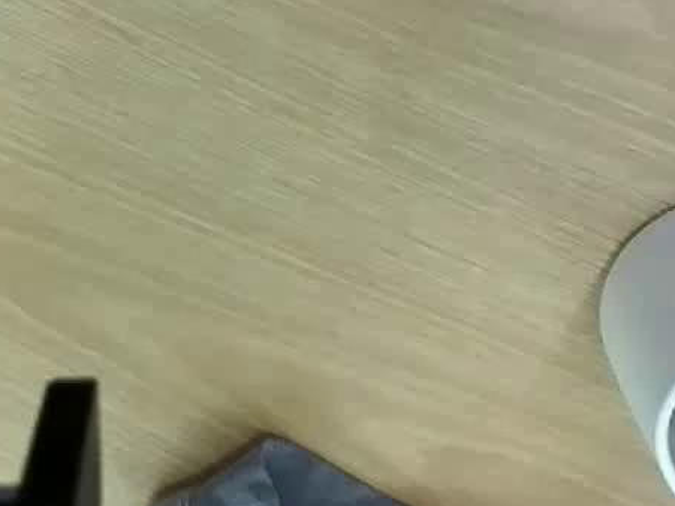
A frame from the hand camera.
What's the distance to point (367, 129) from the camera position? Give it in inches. 17.8 inches
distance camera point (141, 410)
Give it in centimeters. 51.0 centimeters
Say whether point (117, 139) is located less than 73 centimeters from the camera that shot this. yes
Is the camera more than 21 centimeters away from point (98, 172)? yes
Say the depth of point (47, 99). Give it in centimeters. 45.7 centimeters
